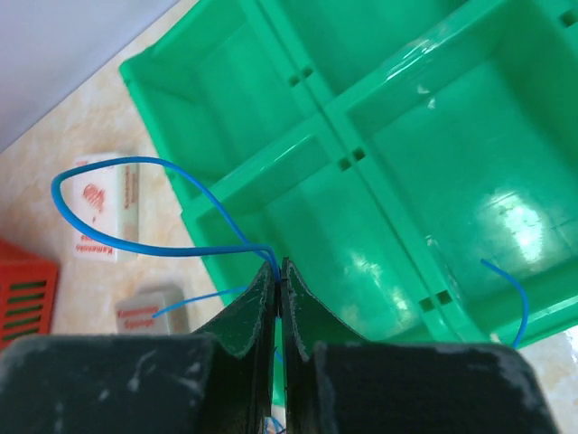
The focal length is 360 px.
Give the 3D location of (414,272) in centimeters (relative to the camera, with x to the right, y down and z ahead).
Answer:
(6.7, 2.8, 18.9)

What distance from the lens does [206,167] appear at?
0.975 feet

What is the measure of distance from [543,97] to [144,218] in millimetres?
351

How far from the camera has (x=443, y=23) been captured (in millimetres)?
181

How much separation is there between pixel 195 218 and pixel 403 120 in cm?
16.7

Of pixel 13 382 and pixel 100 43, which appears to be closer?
pixel 13 382

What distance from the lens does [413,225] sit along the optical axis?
0.189 meters

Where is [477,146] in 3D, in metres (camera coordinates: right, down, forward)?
(0.131, -0.051, 0.244)

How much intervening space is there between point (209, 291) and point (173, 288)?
4.4 centimetres

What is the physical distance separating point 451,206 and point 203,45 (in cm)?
25.6

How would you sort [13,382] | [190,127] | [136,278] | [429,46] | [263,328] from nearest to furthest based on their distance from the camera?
[13,382], [263,328], [429,46], [190,127], [136,278]

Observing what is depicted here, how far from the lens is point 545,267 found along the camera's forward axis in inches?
9.06

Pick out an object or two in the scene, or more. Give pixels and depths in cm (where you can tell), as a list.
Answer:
- blue wire (117, 162)
- green tray (361, 81): 19.8 cm

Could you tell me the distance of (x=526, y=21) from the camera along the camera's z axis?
180 mm

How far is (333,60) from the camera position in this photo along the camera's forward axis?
28.8cm

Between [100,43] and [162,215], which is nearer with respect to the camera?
[162,215]

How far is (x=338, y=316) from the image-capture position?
28.5 centimetres

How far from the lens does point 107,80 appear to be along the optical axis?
39.5 cm
